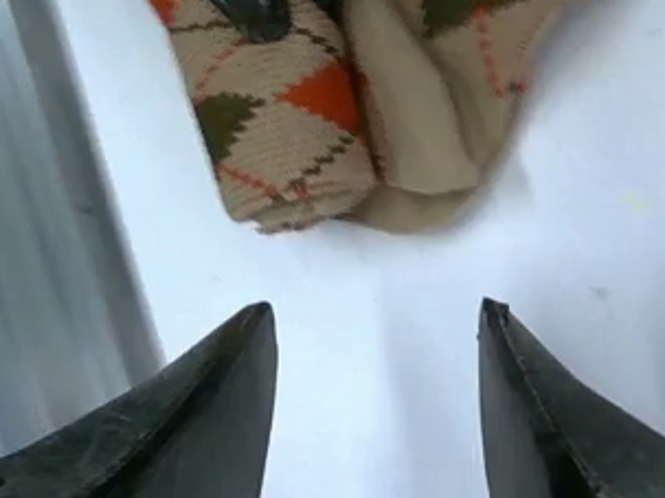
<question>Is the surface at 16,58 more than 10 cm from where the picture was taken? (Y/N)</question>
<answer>Y</answer>
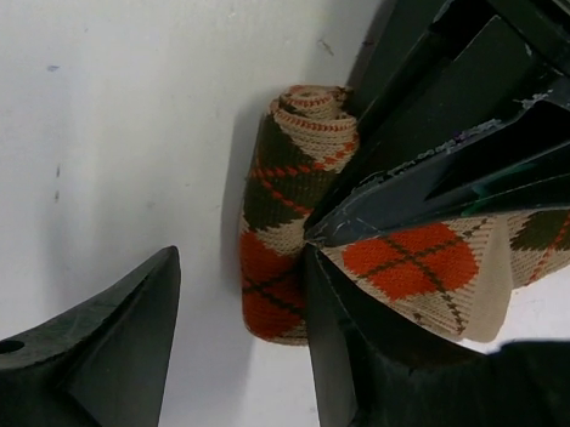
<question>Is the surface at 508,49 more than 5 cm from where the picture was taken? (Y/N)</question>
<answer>Y</answer>
